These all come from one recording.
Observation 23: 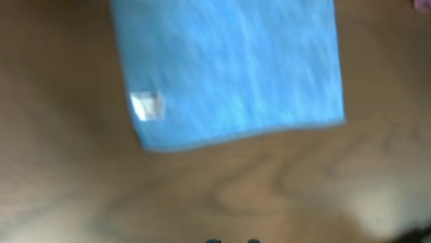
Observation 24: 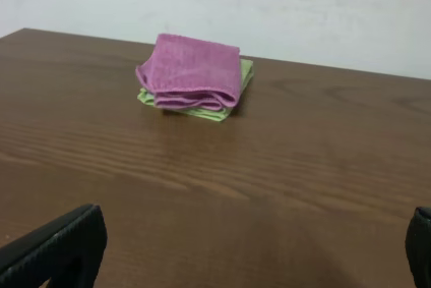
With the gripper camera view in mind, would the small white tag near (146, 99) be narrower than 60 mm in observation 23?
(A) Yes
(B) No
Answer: (A) Yes
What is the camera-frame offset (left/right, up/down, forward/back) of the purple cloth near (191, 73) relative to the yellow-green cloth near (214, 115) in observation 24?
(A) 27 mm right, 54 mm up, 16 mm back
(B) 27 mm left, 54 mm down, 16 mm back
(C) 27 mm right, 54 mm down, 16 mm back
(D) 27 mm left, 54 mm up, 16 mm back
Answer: (D) 27 mm left, 54 mm up, 16 mm back
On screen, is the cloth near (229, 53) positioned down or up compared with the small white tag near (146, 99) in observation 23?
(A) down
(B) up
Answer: (B) up
